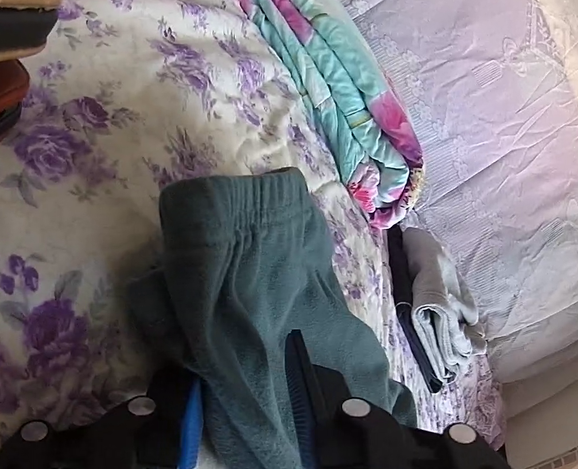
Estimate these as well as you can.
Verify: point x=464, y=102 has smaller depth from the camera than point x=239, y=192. No
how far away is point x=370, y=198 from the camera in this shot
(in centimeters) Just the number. 41.5
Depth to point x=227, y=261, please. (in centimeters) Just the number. 9.1
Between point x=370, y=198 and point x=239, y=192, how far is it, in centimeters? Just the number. 33.6
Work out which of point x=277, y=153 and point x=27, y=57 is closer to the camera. point x=27, y=57
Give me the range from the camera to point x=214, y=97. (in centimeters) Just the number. 18.8
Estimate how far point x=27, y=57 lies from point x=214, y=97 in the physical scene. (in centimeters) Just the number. 11.5
